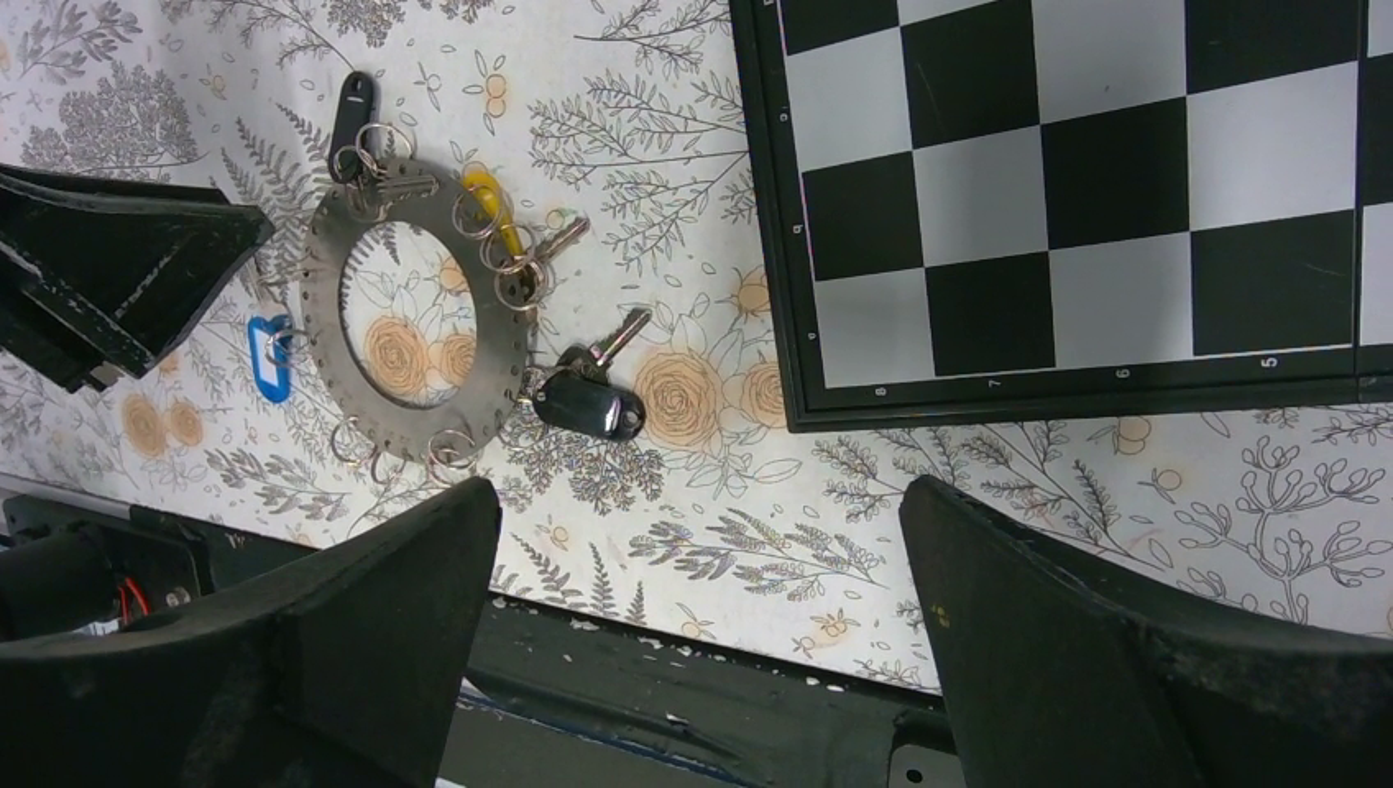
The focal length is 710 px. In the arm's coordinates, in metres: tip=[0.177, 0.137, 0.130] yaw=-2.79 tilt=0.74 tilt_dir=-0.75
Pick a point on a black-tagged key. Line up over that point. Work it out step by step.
Black-tagged key: at (582, 406)
Where the gripper would land: (820, 389)
Error right in the picture: about -0.101 m
Error up in the picture: about -0.016 m
Picture right, in the arm's axes = (cos(yaw), sin(yaw)) = (cos(-2.79), sin(-2.79)) = (-0.939, -0.344)
Picture up, in the arm's axes = (-sin(yaw), cos(yaw)) = (0.344, -0.939)
Move = error right * picture right + error up * picture up = -0.101 * (-0.939, -0.344) + (-0.016) * (0.344, -0.939) = (0.089, 0.050) m
Goal = tip + move = (0.177, 0.137) + (0.089, 0.050) = (0.266, 0.187) m
Distance to move = sqrt(0.089^2 + 0.050^2) = 0.102 m
Lined up already (within 0.02 m)? 0.102 >= 0.02, so no
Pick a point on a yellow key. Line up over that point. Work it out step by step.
Yellow key: at (480, 184)
Where the gripper would land: (820, 389)
Error right in the picture: about -0.150 m
Error up in the picture: about 0.073 m
Picture right, in the arm's axes = (cos(yaw), sin(yaw)) = (cos(-2.79), sin(-2.79)) = (-0.939, -0.344)
Picture up, in the arm's axes = (-sin(yaw), cos(yaw)) = (0.344, -0.939)
Move = error right * picture right + error up * picture up = -0.150 * (-0.939, -0.344) + 0.073 * (0.344, -0.939) = (0.166, -0.017) m
Goal = tip + move = (0.177, 0.137) + (0.166, -0.017) = (0.343, 0.120) m
Distance to move = sqrt(0.166^2 + (-0.017)^2) = 0.167 m
Lined up already (within 0.02 m)? 0.167 >= 0.02, so no
